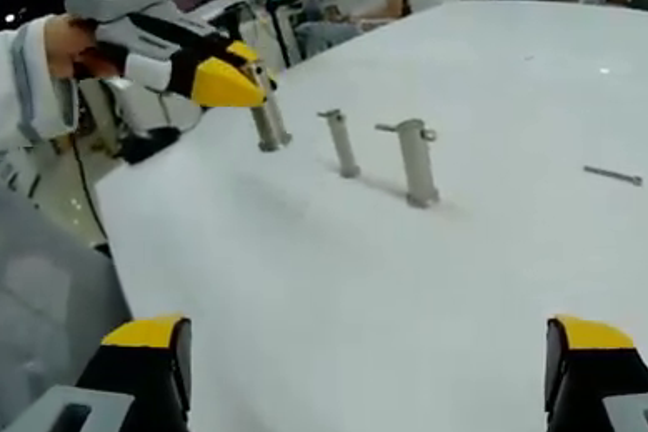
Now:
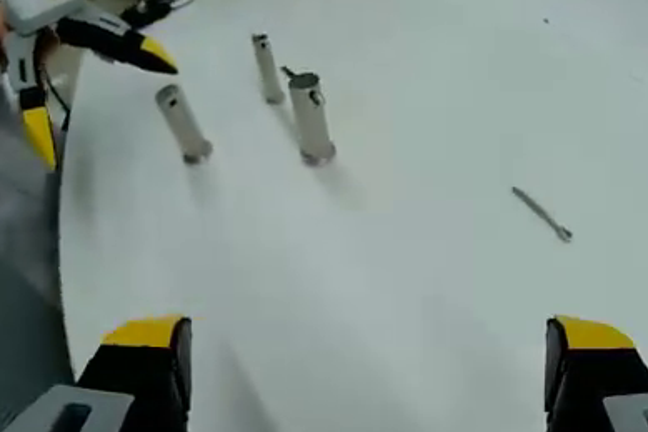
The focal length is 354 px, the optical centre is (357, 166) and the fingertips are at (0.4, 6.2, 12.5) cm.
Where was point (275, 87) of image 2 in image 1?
[348, 159]
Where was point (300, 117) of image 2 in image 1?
[408, 161]
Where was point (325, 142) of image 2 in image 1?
[429, 185]
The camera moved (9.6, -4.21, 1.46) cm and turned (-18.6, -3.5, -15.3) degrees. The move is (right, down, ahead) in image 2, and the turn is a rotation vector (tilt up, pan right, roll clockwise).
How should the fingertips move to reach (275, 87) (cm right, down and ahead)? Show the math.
In image 1: (348, 159)
Lens distortion: small
Without the rotation = (348, 159) rotated by (18.6, 3.5, 15.3) degrees = (388, 41)
Parallax in x = 388 - 275 = 113 px
Pixels from centre = 388 - 357 = 31 px
Depth = (focal length * move right - pixels from centre * move ahead) / parallax = (354 * 9.6 - 31 * 1.46) / 113 = (3398.4 - 45.26) / 113 = 3353.14 / 113 = 29.7 cm
Right of the camera ≈ -7.1 cm
Down from the camera ≈ -6.8 cm
From the fingertips = (right, down, depth) - fingertips = (-7.1, -6.8, 29.7) - (0.4, 6.2, 12.5) = (-7.5, -13.0, 17.2) cm
Would closing now pinch that exact spot? no
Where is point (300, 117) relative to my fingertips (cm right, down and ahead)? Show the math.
In image 1: (408, 161)
Lens distortion: small
Without the rotation = (408, 161) rotated by (18.6, 3.5, 15.3) degrees = (449, 60)
Parallax in x = 449 - 300 = 149 px
Pixels from centre = 449 - 357 = 92 px
Depth = (focal length * move right - pixels from centre * move ahead) / parallax = (354 * 9.6 - 92 * 1.46) / 149 = (3398.4 - 134.32) / 149 = 3264.08 / 149 = 21.9 cm
Right of the camera = (x - centre x) * depth / focal length = (300 - 357) * 21.9 / 354 = -3.5 cm
Down from the camera = (y - centre y) * depth / focal length = (117 - 166) * 21.9 / 354 = -3.0 cm
From the fingertips = (right, down, depth) - fingertips = (-3.5, -3.0, 21.9) - (0.4, 6.2, 12.5) = (-3.9, -9.2, 9.4) cm
Would closing now pinch that exact spot? no
